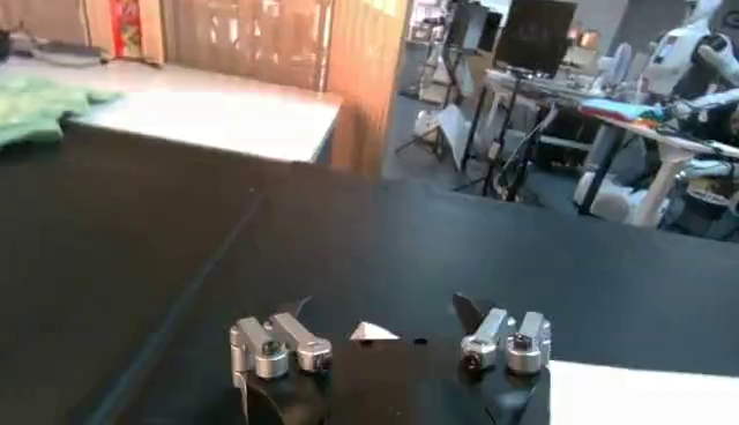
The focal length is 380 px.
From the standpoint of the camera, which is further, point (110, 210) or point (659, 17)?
point (659, 17)

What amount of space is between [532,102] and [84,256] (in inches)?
93.00

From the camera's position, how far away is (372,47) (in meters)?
0.97

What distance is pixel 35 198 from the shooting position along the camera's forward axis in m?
0.37

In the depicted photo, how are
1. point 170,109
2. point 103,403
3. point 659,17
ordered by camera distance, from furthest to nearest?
point 659,17 > point 170,109 > point 103,403

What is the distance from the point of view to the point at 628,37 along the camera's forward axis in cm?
672.9

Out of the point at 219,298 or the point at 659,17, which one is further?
the point at 659,17

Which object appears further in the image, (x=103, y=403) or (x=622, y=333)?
(x=622, y=333)

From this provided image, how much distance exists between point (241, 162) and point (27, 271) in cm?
28.1

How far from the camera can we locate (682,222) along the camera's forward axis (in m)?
2.83

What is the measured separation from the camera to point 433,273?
14.58 inches

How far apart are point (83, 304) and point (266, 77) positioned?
1087mm

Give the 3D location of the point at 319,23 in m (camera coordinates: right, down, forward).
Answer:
(-0.145, -0.578, 1.162)

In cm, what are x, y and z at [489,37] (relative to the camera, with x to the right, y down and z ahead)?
(92.5, -132.6, 287.2)

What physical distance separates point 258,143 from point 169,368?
42.9 centimetres

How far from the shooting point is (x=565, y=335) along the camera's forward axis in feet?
1.05

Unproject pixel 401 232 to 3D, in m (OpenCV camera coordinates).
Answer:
(0.039, 0.022, 0.431)

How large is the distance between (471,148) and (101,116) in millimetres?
3235

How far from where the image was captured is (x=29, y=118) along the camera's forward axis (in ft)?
1.64

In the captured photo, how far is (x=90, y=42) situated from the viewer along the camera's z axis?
1.38 metres

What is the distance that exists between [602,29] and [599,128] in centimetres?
408.3

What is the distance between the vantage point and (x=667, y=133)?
1552 millimetres

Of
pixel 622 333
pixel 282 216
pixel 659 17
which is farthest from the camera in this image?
pixel 659 17
